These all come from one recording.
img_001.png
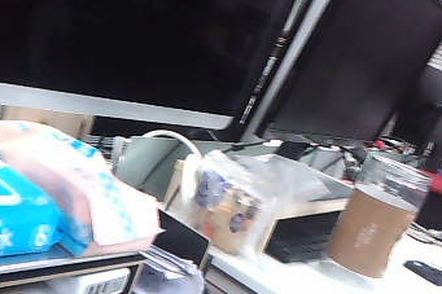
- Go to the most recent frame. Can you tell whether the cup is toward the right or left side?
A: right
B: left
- A
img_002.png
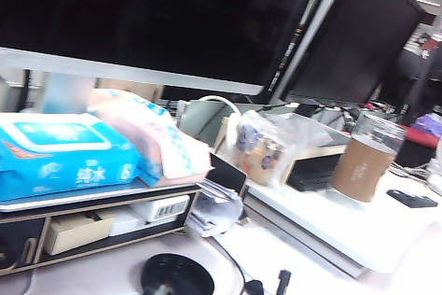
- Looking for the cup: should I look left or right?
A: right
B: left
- A
